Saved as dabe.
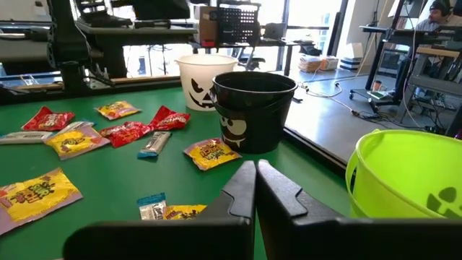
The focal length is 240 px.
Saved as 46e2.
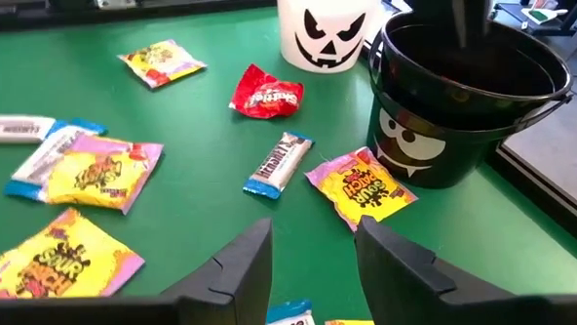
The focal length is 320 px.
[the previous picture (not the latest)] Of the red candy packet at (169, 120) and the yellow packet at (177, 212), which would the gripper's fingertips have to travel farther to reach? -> the red candy packet
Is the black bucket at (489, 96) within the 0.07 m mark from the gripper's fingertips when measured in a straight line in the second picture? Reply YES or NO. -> NO
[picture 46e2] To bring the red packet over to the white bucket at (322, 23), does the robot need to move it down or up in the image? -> up
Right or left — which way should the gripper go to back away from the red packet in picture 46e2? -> right
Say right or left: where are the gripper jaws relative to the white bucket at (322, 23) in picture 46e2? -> left
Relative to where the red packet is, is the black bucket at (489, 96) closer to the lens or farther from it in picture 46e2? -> closer
